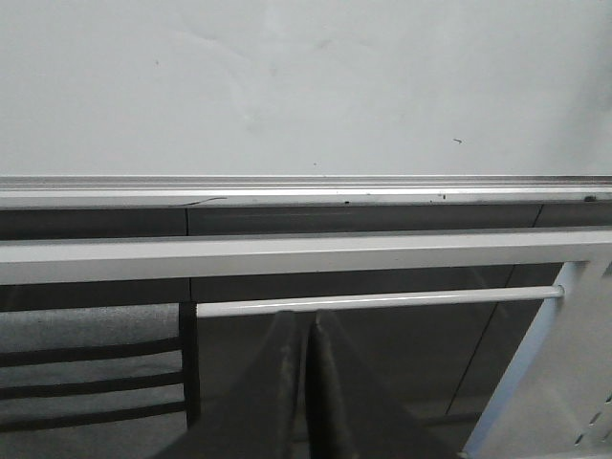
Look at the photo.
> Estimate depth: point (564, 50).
~257 millimeters
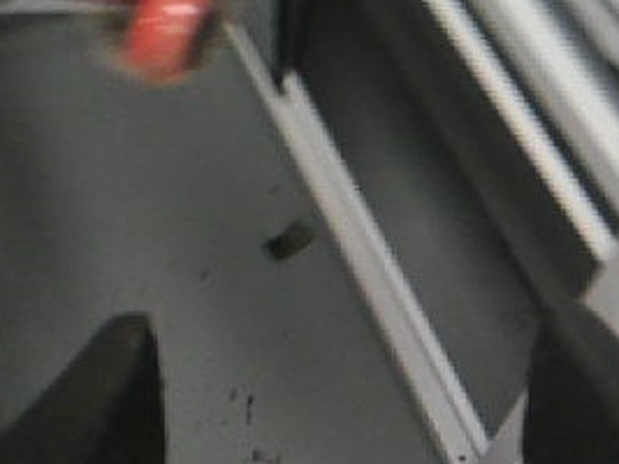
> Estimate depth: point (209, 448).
~1087 millimeters
